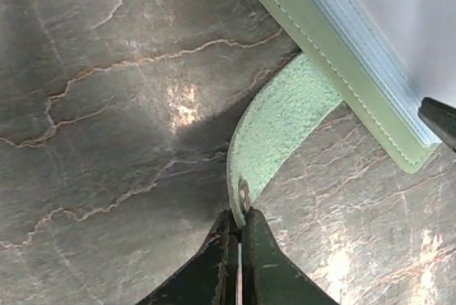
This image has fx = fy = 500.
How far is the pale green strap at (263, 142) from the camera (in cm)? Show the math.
True size: about 4.4 cm
Endpoints: (228, 187), (320, 71)
Apparent size = sqrt((320 - 228)^2 + (187 - 71)^2) = 148 px
Depth = focal length * true size / apparent size = 500 * 4.4 / 148 = 14.9 cm
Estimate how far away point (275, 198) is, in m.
0.160
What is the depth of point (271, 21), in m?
0.137
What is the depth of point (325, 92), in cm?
15.2
